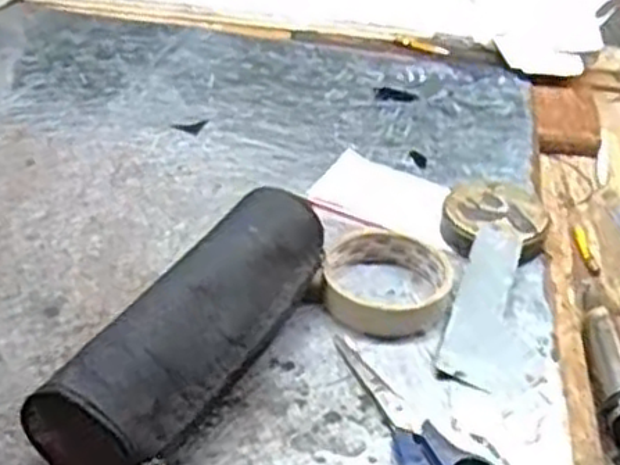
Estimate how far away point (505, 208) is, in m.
0.648
